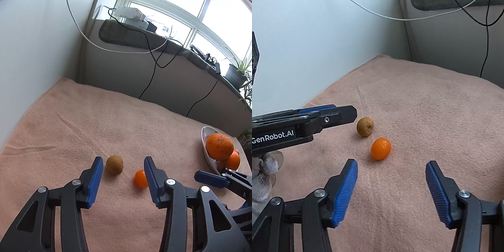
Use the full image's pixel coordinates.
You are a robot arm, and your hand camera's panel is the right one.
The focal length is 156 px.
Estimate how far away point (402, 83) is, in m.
0.294
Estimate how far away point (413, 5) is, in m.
0.351
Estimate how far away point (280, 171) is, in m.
0.210
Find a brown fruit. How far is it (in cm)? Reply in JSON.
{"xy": [365, 127], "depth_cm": 21.7}
